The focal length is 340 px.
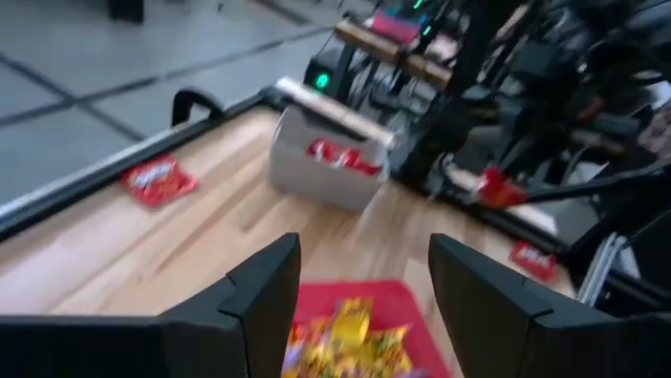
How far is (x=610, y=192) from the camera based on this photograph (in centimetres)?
58.5

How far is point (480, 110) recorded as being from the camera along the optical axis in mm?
434

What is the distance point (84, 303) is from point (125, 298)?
0.113 ft

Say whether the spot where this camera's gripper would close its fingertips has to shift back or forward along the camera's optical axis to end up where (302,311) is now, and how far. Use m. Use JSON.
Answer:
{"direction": "forward", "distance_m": 0.271}

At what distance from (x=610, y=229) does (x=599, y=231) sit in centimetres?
1.8

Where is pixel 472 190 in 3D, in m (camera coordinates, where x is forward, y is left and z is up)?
(0.754, -0.299, 0.003)

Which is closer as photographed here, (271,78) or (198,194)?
(198,194)

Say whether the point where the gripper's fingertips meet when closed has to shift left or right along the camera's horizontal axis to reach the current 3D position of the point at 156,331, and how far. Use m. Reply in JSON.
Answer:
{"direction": "left", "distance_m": 0.028}

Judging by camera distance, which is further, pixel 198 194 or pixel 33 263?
pixel 198 194

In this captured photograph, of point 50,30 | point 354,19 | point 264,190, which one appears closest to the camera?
point 264,190

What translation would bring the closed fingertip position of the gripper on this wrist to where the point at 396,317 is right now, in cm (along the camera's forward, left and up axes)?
(30.0, -6.1, -13.3)

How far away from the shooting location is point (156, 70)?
2.37 m

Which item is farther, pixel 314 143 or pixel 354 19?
pixel 354 19

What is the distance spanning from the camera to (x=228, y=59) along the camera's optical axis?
114.50 inches

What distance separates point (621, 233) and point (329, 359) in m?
0.60

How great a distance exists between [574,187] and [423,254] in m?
0.31

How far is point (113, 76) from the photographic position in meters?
2.14

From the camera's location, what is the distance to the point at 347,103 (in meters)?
2.51

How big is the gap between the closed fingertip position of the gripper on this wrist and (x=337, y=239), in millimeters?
414

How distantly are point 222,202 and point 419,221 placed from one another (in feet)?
1.15

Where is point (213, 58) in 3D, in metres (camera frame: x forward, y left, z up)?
(2.829, 1.040, 1.117)

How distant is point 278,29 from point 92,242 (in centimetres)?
406.2

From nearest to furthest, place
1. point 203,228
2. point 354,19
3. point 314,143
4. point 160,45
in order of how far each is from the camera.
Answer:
point 203,228, point 314,143, point 354,19, point 160,45

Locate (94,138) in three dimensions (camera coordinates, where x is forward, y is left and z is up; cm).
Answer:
(168.6, 121.6, 26.9)

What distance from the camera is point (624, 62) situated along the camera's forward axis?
0.34 m

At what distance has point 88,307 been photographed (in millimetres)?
331

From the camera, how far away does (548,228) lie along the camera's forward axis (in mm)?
768
